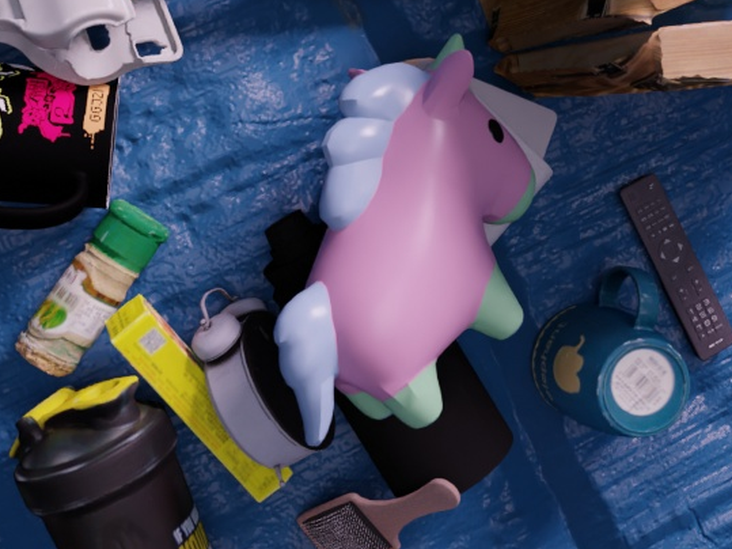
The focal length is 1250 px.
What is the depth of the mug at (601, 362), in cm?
82.5
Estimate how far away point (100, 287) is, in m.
0.752
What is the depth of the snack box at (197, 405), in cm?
77.4
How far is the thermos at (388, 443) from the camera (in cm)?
79.4
